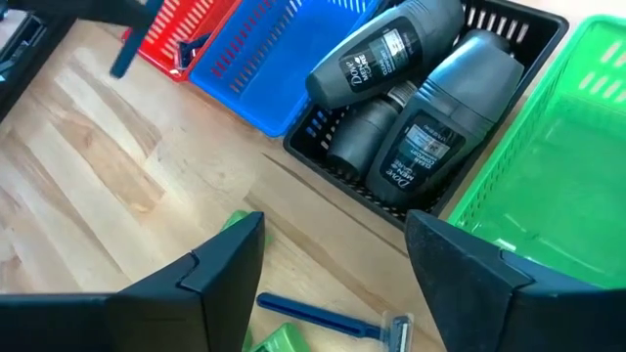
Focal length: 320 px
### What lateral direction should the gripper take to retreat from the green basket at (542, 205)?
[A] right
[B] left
B

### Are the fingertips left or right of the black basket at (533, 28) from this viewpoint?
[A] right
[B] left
B

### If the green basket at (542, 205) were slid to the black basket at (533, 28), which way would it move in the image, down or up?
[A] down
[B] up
B

